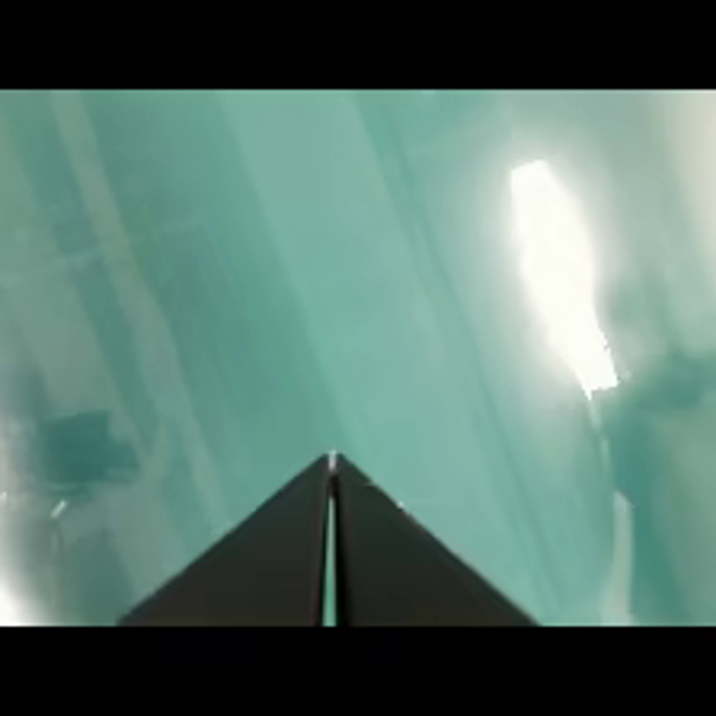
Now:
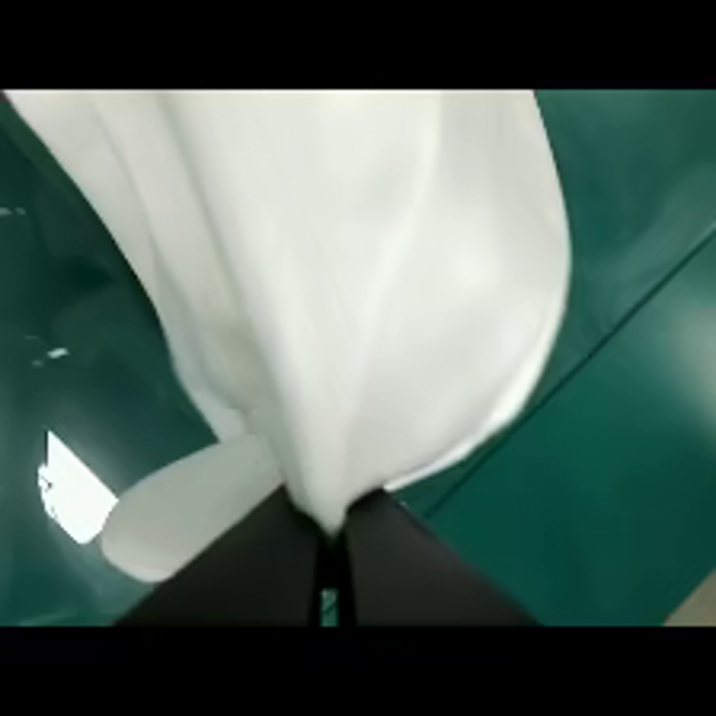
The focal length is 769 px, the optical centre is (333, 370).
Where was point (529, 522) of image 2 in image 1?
out of view
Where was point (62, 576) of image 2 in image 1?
out of view
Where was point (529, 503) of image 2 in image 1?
out of view
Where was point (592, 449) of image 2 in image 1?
out of view
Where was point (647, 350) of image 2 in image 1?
out of view
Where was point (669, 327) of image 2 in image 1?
out of view
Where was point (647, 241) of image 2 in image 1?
out of view
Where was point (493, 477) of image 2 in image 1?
out of view
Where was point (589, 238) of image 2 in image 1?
out of view
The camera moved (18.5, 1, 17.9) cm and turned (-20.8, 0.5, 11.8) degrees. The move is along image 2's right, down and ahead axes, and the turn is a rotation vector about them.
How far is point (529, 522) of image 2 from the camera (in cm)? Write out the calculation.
Match in image 1: out of view, so can't triangulate
Depth by eye ≈ 44.2 cm
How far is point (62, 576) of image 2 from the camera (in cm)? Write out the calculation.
Match in image 1: out of view, so can't triangulate
Depth by eye ≈ 34.6 cm
